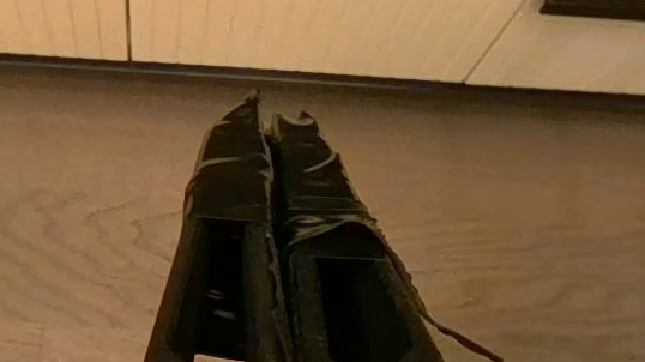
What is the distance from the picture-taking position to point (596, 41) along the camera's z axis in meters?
0.69

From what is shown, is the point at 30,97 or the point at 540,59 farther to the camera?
the point at 30,97

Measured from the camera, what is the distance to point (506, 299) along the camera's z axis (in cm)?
81.5

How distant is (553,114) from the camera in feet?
2.98

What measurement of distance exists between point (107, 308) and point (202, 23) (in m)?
0.29

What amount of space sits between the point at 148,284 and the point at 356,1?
33.3 cm

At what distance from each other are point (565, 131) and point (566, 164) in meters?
0.04

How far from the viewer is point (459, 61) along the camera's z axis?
71.0 cm

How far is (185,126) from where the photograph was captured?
2.702 ft

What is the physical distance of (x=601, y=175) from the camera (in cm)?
88.8

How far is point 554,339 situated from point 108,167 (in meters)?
0.47

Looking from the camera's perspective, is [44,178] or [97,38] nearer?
[97,38]

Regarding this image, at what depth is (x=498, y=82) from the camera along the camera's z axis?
0.75 metres

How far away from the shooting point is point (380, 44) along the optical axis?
67.9cm

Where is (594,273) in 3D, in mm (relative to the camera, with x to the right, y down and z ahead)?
(263, 92, 843)

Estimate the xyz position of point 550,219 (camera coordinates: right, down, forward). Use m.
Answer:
(0.226, 0.039, 0.857)

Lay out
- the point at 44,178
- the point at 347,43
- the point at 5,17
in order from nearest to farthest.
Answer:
the point at 5,17 → the point at 347,43 → the point at 44,178

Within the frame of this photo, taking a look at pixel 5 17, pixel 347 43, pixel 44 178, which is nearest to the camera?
pixel 5 17

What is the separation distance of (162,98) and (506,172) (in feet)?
1.21

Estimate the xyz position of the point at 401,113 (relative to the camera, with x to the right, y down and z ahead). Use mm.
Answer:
(80, -73, 875)

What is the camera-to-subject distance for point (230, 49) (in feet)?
2.23

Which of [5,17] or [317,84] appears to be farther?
[317,84]

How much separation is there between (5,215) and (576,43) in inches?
21.35
